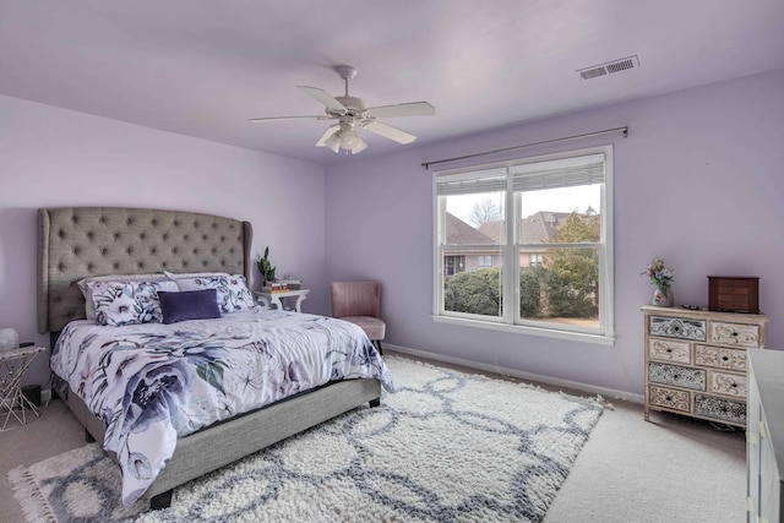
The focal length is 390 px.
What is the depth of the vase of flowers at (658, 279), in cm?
284.4
